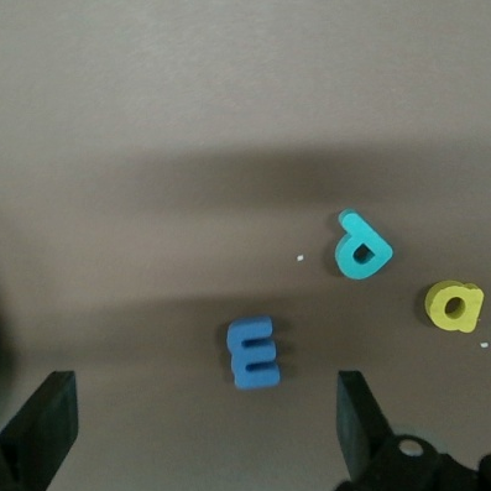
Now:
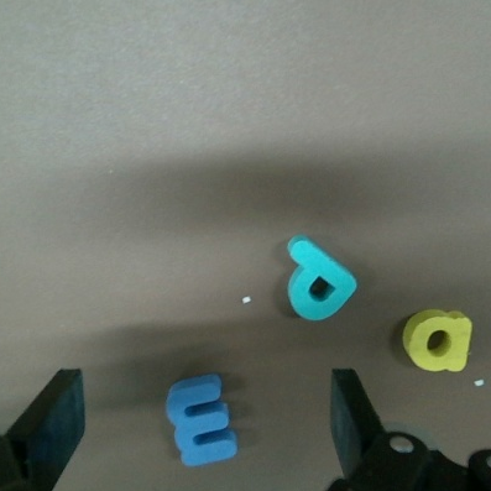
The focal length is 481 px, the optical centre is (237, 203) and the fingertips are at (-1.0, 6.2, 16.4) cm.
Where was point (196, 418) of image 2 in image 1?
[250, 350]
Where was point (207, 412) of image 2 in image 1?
[258, 346]
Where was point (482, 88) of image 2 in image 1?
out of view
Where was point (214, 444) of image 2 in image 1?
[262, 373]
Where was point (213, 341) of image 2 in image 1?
[269, 290]
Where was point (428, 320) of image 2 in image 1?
[448, 288]
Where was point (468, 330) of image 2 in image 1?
[480, 299]
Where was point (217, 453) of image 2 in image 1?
[263, 380]
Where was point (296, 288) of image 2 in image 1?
[342, 252]
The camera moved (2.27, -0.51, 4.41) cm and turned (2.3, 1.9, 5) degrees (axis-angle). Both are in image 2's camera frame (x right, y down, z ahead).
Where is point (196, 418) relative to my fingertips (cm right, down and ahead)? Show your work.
Match in image 1: (250, 350)
Lens distortion: small
Without the rotation = (250, 350) rotated by (-2.3, -1.9, -5) degrees = (248, 370)
Parallax in x = 248 - 196 = 52 px
Pixels from centre = 248 - 237 = 11 px
Depth = (focal length * move right - pixels from centre * move ahead) / parallax = (481 * 2.27 - 11 * 4.41) / 52 = (1091.87 - 48.51) / 52 = 1043.36 / 52 = 20.1 cm
Right of the camera = (x - centre x) * depth / focal length = (196 - 237) * 20.1 / 481 = -1.7 cm
Down from the camera = (y - centre y) * depth / focal length = (418 - 203) * 20.1 / 481 = 9.0 cm
Offset = (right, down, depth) - fingertips = (-1.7, 9.0, 20.1) - (-1.0, 6.2, 16.4) = (-0.7, 2.8, 3.7) cm
Between the fingers? no
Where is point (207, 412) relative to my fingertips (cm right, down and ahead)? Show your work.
Match in image 1: (258, 346)
Lens distortion: small
Without the rotation = (258, 346) rotated by (-2.3, -1.9, -5) degrees = (256, 365)
Parallax in x = 256 - 207 = 49 px
Pixels from centre = 256 - 237 = 19 px
Depth = (focal length * move right - pixels from centre * move ahead) / parallax = (481 * 2.27 - 19 * 4.41) / 49 = (1091.87 - 83.79) / 49 = 1008.08 / 49 = 20.6 cm
Right of the camera = (x - centre x) * depth / focal length = (207 - 237) * 20.6 / 481 = -1.3 cm
Down from the camera = (y - centre y) * depth / focal length = (412 - 203) * 20.6 / 481 = 9.0 cm
Offset = (right, down, depth) - fingertips = (-1.3, 9.0, 20.6) - (-1.0, 6.2, 16.4) = (-0.3, 2.8, 4.2) cm
Between the fingers? no
